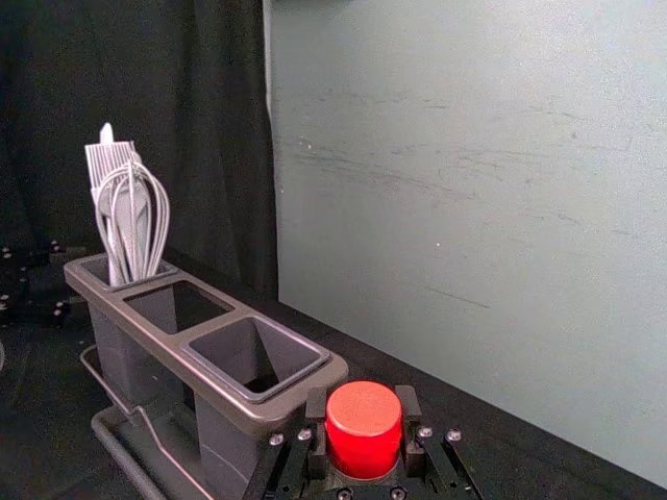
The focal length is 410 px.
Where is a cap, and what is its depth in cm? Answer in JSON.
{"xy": [362, 422], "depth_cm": 13.7}
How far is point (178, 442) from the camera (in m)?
0.346
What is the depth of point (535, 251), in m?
0.633
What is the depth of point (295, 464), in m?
0.124
